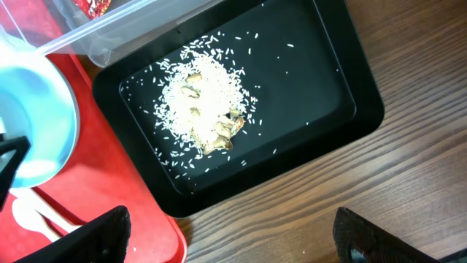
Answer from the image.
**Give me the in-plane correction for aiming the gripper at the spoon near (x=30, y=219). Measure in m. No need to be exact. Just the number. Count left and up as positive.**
0.27, -0.17

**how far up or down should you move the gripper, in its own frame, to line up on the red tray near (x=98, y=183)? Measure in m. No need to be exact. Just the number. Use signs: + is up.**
-0.12

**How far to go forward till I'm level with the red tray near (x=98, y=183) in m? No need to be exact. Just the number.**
0.18

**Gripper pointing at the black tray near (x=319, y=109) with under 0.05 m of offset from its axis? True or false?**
false

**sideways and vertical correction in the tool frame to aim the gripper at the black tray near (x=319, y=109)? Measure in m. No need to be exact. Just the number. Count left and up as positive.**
-0.10, -0.02

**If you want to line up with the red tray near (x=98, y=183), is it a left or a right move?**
left

